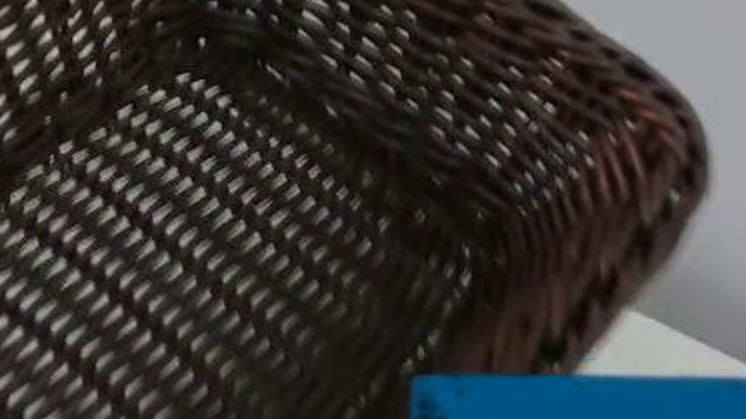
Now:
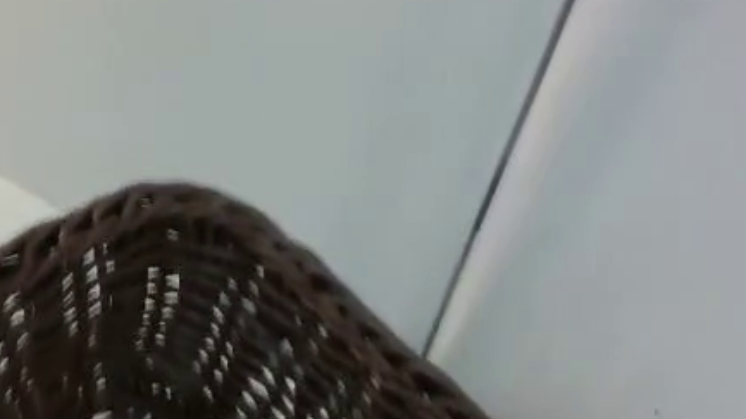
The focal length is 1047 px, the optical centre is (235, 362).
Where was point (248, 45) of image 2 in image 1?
out of view
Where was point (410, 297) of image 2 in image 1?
hidden
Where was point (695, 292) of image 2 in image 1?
[674, 15]
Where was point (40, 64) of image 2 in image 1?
out of view
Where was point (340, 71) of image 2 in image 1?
out of view
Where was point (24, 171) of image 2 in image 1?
out of view
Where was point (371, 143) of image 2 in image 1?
out of view
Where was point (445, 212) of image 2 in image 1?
out of view
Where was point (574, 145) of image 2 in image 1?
out of view
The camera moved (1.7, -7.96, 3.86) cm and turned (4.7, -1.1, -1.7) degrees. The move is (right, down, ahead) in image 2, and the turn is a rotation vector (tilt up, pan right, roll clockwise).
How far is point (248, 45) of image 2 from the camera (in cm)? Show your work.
Match in image 1: out of view, so can't triangulate
Depth by eye ≈ 47.0 cm
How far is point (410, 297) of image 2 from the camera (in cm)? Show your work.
Match in image 1: hidden, so can't triangulate
Depth by eye ≈ 52.9 cm
